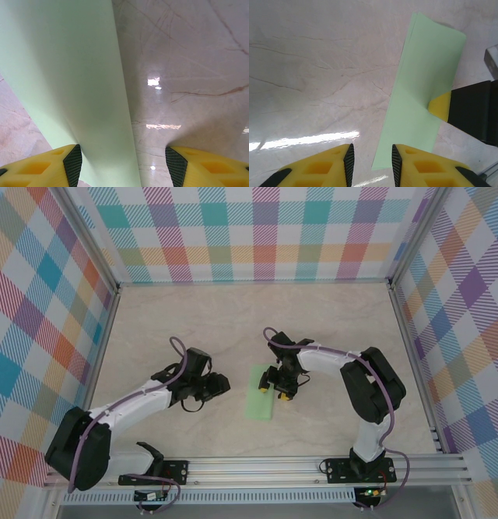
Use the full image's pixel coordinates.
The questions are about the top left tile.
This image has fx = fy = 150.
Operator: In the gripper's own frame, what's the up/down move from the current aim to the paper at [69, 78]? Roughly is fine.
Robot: up: 45 mm
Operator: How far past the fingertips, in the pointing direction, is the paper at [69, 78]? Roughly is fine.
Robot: 7 mm
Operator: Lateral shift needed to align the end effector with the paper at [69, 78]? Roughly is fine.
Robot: left: 29 mm
